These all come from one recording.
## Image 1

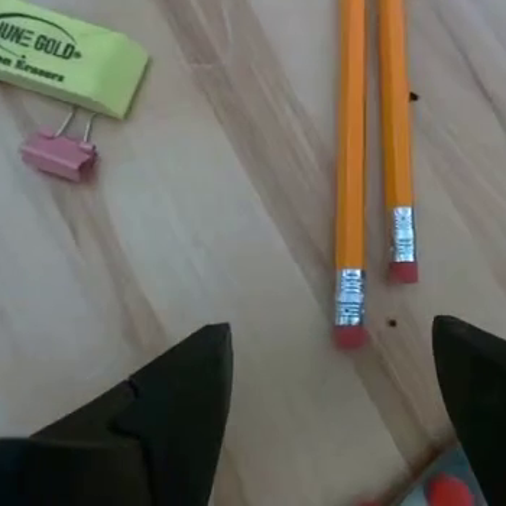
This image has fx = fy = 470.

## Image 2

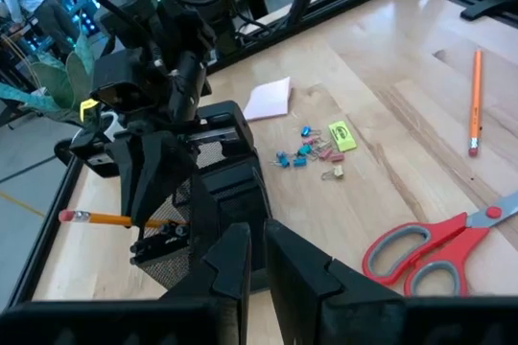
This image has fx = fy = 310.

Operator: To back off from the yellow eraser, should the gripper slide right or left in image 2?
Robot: left
